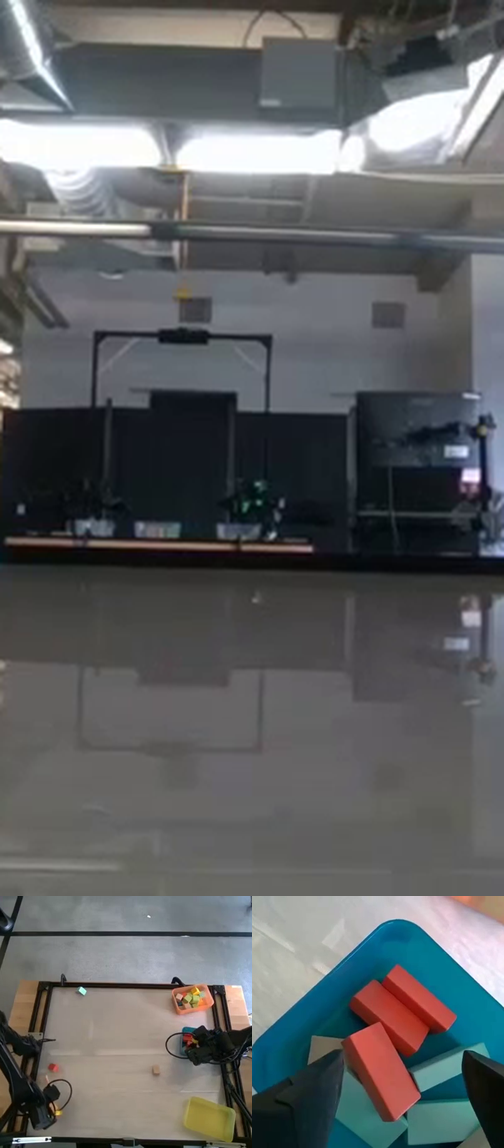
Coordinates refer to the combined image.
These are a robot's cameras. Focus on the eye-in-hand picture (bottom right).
### Is the blue tray located at [272, 1064] on the left or right of the gripper as seen in the photo? Tell me briefly.
Left.

### Along the line the hand is pointing, how far ahead of the fingertips does the blue tray located at [272, 1064] lie? Tell me briefly.
2.3 centimeters forward.

